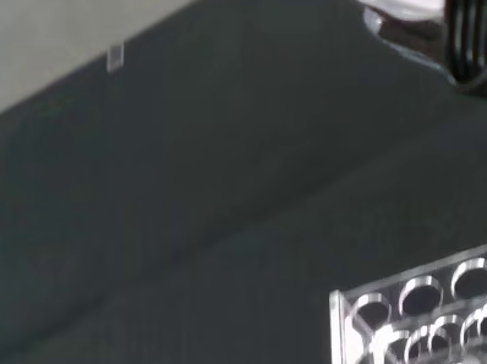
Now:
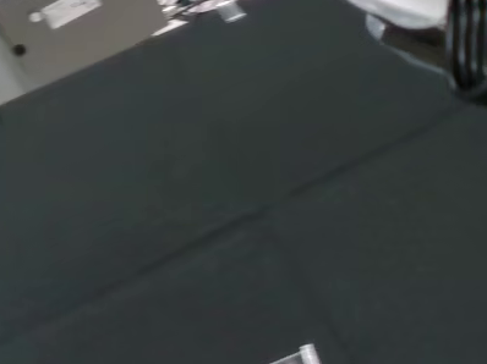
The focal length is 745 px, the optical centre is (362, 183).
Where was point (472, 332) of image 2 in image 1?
out of view
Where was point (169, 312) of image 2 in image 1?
out of view
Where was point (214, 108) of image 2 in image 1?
out of view
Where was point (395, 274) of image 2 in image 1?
out of view
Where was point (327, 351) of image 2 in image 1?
out of view
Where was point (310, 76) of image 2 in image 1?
out of view
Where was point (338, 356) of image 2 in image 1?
out of view
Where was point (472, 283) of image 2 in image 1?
out of view
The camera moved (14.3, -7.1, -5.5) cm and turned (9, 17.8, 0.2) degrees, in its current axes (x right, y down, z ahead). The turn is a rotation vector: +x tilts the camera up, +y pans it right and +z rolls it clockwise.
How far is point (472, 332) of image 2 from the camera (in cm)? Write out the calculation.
Match in image 1: out of view, so can't triangulate
Estimated depth ≈ 45.5 cm
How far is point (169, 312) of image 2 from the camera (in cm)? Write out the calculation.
Match in image 1: out of view, so can't triangulate
Estimated depth ≈ 51.8 cm
